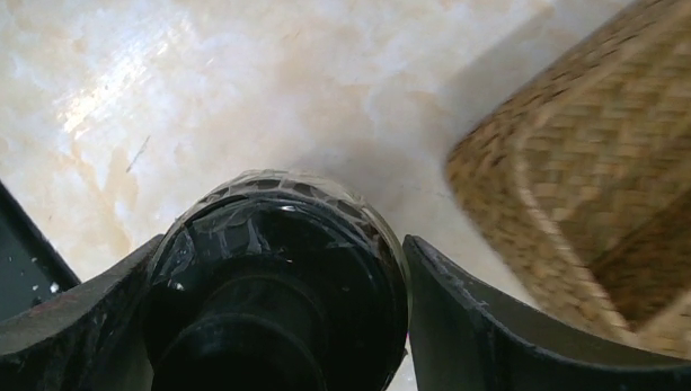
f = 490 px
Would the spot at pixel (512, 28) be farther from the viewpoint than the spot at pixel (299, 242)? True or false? True
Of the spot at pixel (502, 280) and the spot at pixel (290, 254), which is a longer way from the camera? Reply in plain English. Comparing the spot at pixel (502, 280) with the spot at pixel (290, 254), the object at greater depth is the spot at pixel (502, 280).
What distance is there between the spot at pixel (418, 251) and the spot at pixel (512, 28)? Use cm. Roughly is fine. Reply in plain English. Going straight from the spot at pixel (418, 251) to the spot at pixel (512, 28) covers 15 cm.
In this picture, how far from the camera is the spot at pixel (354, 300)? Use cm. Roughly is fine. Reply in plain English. The spot at pixel (354, 300) has a depth from the camera of 10 cm.
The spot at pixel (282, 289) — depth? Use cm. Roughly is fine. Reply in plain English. Looking through the camera, the spot at pixel (282, 289) is about 9 cm away.
